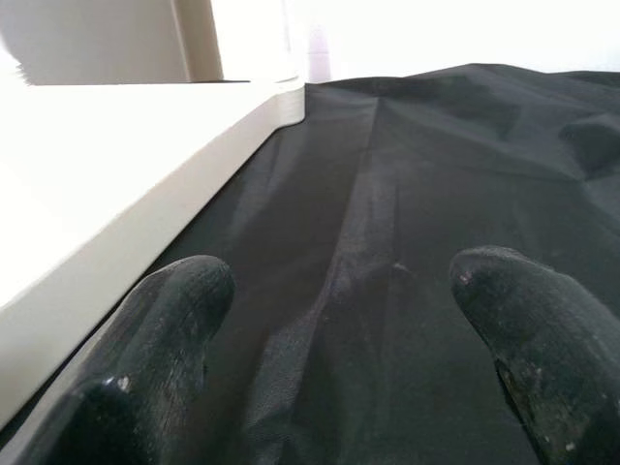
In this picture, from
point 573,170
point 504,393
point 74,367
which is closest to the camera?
point 74,367

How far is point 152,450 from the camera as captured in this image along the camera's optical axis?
64mm

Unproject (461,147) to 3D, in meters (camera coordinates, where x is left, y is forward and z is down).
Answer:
(-0.124, 0.321, -0.065)

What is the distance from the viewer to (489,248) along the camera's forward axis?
9.7 centimetres

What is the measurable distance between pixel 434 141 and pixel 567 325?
289mm

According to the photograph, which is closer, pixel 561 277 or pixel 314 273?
pixel 561 277

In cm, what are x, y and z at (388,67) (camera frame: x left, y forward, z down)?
(-10.6, 52.6, -21.5)

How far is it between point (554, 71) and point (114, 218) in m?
0.549

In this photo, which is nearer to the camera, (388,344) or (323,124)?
(388,344)

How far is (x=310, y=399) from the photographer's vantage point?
12.8cm

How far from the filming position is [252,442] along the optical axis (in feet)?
0.381

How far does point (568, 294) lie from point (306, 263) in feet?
0.444

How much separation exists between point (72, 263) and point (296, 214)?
127 millimetres

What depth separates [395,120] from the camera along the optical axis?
38.3cm

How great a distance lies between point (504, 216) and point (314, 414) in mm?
167

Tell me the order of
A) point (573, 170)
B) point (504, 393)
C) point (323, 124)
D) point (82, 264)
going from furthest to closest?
1. point (323, 124)
2. point (573, 170)
3. point (82, 264)
4. point (504, 393)

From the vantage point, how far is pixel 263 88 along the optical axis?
0.399 meters

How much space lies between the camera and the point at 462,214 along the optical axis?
23.2 cm

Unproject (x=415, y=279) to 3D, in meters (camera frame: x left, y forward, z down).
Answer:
(-0.048, 0.181, 0.024)

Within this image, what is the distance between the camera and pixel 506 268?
3.30 inches

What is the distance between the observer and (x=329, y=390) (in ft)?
0.430

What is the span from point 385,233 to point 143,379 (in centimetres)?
17.2

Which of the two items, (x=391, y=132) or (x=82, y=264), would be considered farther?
(x=391, y=132)
